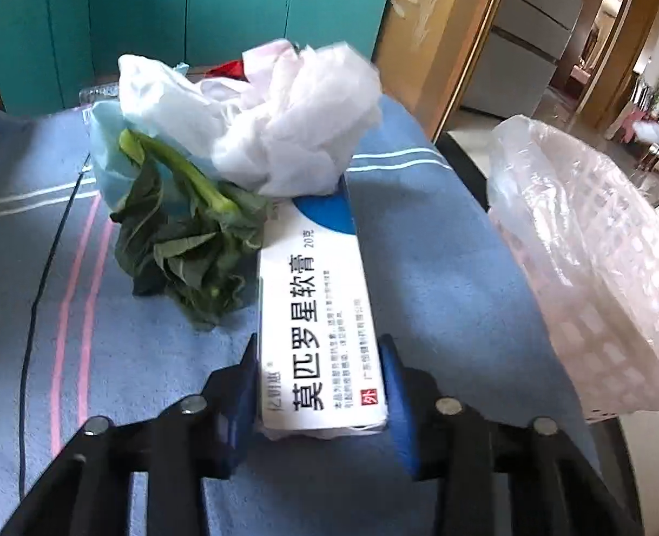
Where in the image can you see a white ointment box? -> [317, 313]
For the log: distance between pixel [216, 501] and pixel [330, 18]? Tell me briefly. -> Around 153.5 centimeters, point to point.
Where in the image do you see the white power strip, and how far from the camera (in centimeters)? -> I can't answer that: there isn't a white power strip in the photo.
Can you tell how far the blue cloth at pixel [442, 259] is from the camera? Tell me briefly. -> It's roughly 17.1 centimeters from the lens.
